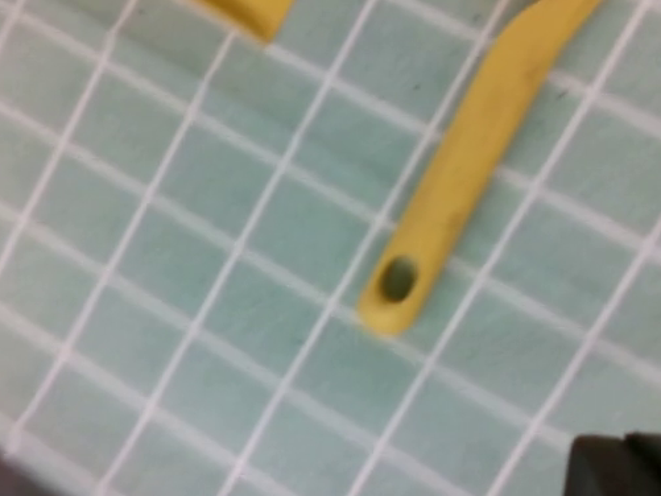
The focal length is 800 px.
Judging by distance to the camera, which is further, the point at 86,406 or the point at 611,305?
the point at 86,406

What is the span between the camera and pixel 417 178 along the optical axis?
32.9 centimetres

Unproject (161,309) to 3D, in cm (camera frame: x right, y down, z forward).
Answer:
(-7.4, 2.7, 35.0)

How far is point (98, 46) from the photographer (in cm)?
35.7

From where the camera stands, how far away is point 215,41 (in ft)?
1.137

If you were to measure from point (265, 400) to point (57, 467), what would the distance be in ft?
0.337

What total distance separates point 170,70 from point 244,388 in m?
0.142

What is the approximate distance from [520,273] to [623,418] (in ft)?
0.224

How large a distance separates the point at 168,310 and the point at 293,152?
0.290 feet

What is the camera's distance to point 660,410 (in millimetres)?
312

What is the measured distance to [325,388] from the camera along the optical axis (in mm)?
335

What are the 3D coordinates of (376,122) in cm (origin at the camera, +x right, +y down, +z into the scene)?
(1.9, -5.2, 33.3)

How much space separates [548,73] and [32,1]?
22.7 centimetres

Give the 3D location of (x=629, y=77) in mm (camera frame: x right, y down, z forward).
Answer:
(114, -65, 314)

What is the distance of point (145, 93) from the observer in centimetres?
35.3

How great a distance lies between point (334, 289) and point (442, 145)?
2.90 inches

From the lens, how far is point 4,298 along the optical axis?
0.363 metres

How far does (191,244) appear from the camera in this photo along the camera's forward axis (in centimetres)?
34.7

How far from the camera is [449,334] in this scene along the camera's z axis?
1.070ft
